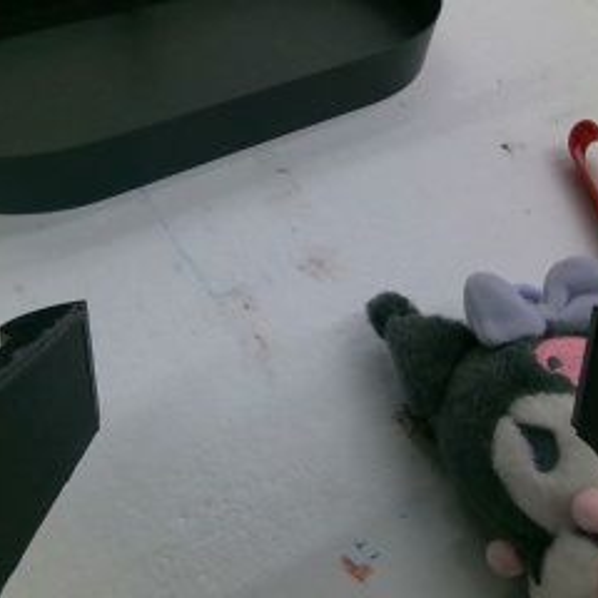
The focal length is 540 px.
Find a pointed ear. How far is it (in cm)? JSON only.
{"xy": [504, 320], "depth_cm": 15.4}
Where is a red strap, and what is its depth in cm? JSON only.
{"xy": [586, 133], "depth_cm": 25.4}
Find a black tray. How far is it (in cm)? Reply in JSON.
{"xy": [31, 105], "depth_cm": 25.7}
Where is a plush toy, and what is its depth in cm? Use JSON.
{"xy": [489, 367], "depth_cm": 14.9}
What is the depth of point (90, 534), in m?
0.15
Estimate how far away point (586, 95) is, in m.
0.30
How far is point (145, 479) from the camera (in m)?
0.17
